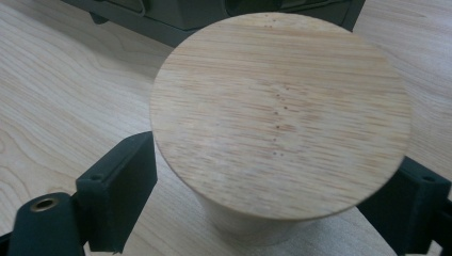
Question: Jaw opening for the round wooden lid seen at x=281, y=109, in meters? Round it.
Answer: 0.06 m

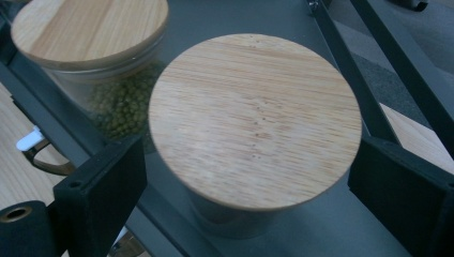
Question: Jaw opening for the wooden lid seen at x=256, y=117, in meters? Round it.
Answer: 0.06 m

